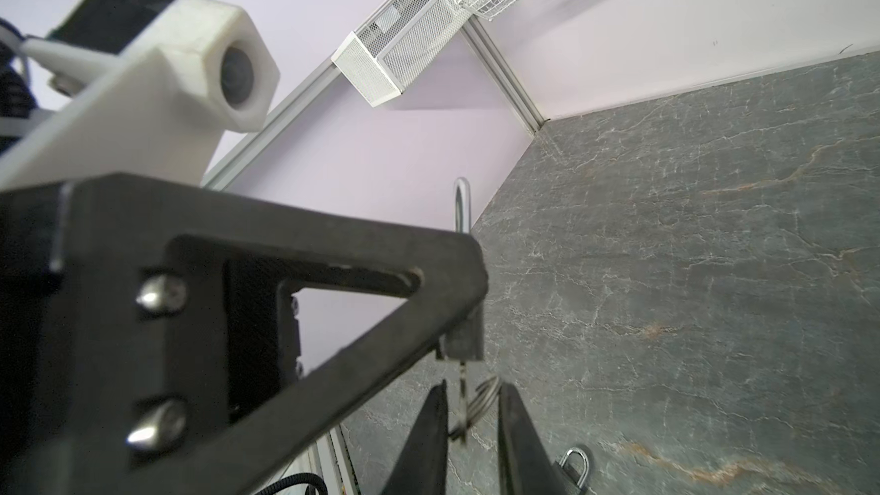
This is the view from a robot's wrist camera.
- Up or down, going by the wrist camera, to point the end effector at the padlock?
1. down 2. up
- 1
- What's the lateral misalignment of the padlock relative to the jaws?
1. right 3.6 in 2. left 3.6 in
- 1
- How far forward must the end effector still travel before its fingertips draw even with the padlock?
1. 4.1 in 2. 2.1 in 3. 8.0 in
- 1
